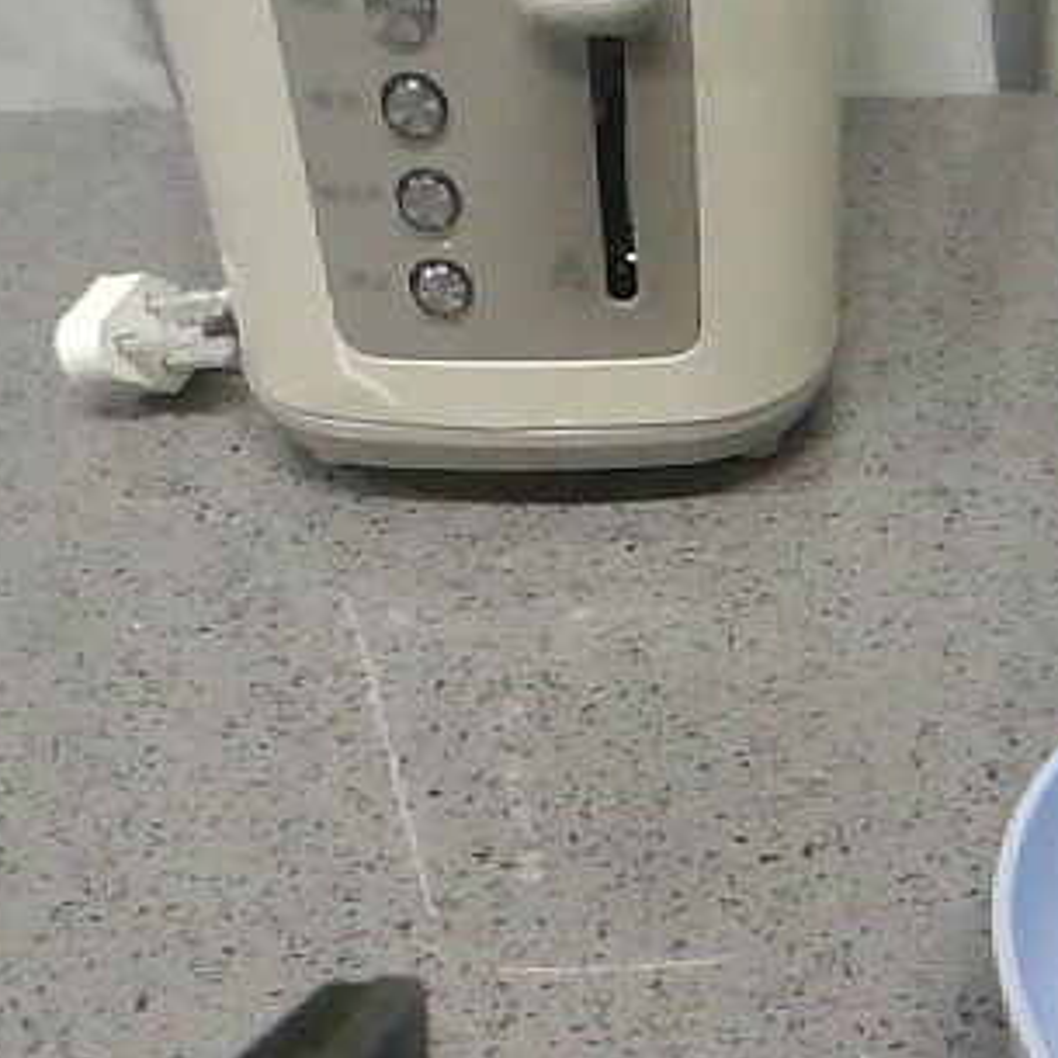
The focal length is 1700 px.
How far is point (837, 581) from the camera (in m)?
0.402
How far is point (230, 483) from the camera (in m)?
0.433
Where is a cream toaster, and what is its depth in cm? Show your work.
Location: (518, 171)
Endpoints: (209, 199), (834, 199)
Size in the image = 834 - 209 = 625 px
Actual size: about 13.9 cm
Depth = focal length * actual size / size in the image = 1700 * 13.9 / 625 = 37.8 cm
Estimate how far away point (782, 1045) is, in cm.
30.2
